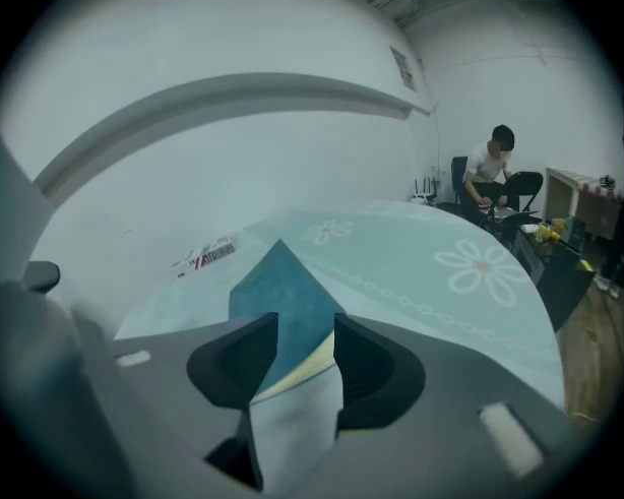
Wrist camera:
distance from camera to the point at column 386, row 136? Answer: 118.8 cm.
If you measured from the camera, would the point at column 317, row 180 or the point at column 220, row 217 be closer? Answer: The point at column 220, row 217.
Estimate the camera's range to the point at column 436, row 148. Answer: 153.2 cm.
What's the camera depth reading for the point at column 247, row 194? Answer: 75.6 cm.
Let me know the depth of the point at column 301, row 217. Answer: 63.8 cm.
